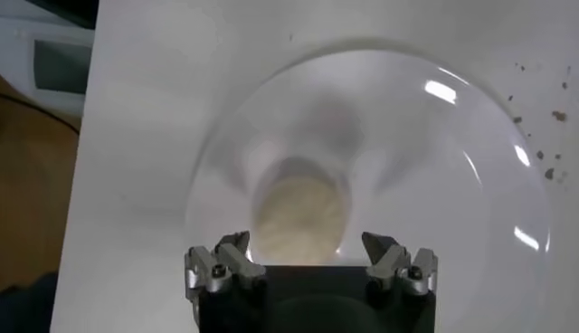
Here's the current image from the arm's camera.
distance from camera to the point at (117, 130): 26.9 centimetres.
Distance (the point at (409, 121), the point at (488, 94)): 8.7 centimetres.
the point at (409, 121) distance to camera: 27.3 centimetres.
camera depth of the point at (428, 17): 28.0 centimetres.
